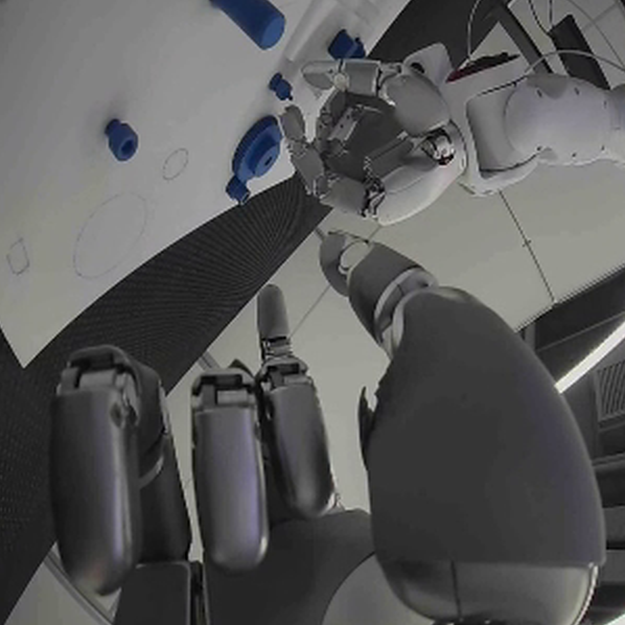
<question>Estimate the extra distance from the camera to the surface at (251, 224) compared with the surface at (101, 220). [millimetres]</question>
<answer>318</answer>
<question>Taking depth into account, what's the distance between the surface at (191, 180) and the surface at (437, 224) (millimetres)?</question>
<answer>1274</answer>
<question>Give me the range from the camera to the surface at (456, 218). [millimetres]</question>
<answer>1236</answer>
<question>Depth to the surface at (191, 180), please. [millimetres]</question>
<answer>234</answer>
